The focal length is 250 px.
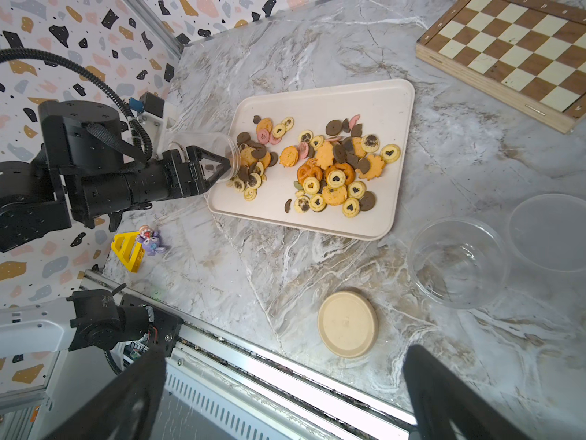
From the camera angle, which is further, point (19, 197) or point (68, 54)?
point (68, 54)

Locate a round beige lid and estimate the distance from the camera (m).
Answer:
(348,323), 0.344 m

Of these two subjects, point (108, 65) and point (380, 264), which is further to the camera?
point (108, 65)

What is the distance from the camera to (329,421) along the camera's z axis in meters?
0.337

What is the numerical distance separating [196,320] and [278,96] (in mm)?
466

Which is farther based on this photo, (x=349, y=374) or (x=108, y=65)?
(x=108, y=65)

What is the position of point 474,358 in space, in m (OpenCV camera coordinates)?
(0.212, 0.150, 0.294)

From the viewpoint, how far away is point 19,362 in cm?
57.0

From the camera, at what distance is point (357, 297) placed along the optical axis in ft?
1.141

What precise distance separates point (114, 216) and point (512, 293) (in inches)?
35.94

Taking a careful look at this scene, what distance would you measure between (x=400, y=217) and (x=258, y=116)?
1.201ft

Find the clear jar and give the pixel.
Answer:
[201,142]

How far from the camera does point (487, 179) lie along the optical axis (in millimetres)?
339

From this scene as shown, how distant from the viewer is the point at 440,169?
366 mm

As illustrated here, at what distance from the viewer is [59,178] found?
0.855 ft

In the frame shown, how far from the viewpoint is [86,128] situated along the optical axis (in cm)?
25.1

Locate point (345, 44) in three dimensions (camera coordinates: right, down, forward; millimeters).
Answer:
(108, -339, 510)

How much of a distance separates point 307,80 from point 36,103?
2.102ft

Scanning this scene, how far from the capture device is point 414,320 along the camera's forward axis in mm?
330
